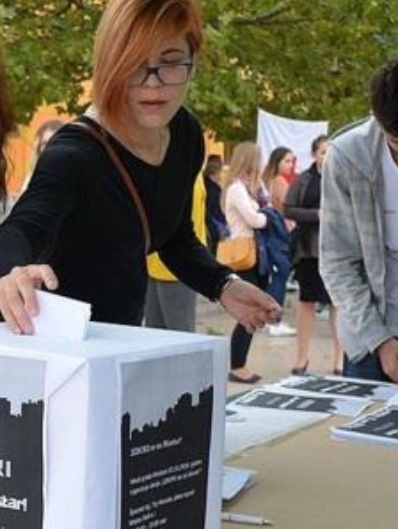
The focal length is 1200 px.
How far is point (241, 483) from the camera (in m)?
2.004
